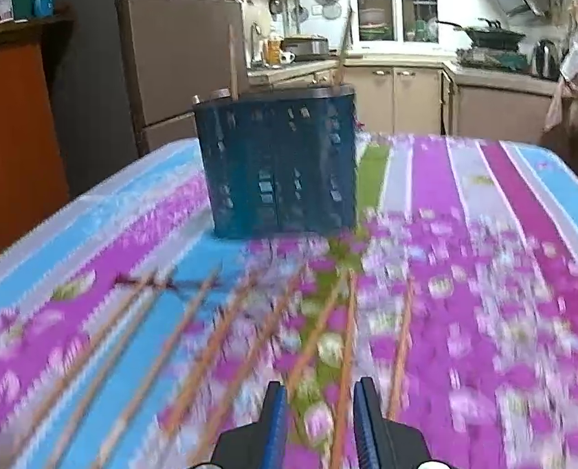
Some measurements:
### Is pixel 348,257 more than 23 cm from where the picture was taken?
Yes

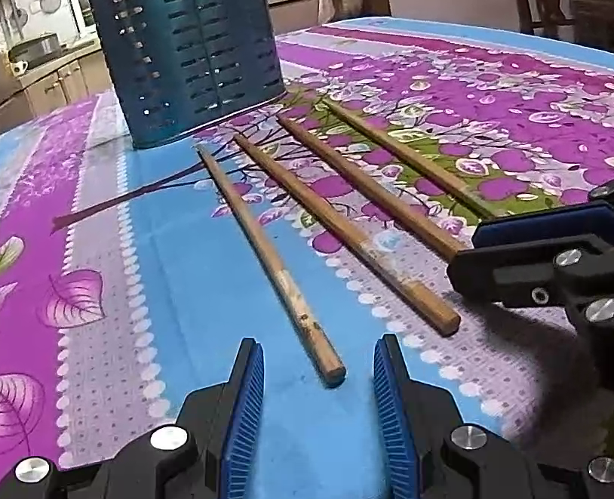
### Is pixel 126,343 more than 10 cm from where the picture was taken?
Yes

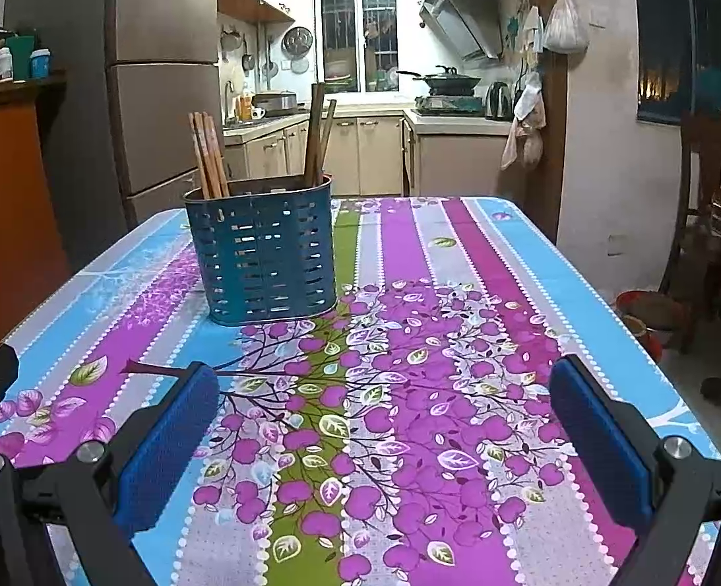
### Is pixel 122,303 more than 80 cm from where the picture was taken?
No

